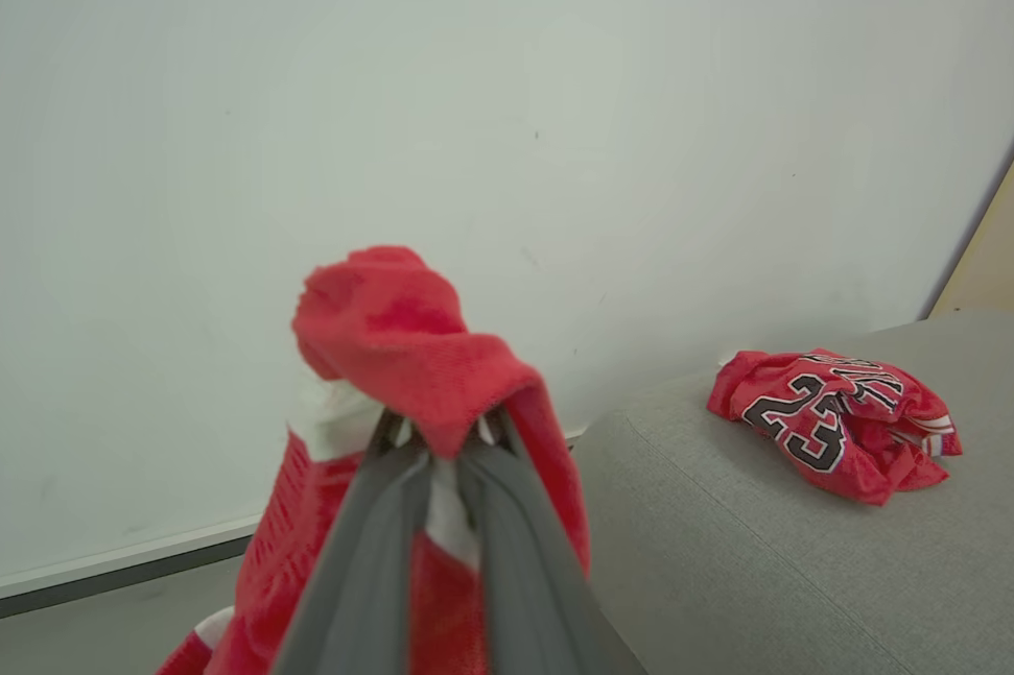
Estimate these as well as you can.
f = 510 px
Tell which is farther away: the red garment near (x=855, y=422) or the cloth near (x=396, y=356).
red garment
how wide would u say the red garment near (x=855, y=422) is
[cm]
12.5
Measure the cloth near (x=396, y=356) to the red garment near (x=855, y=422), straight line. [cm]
57.2
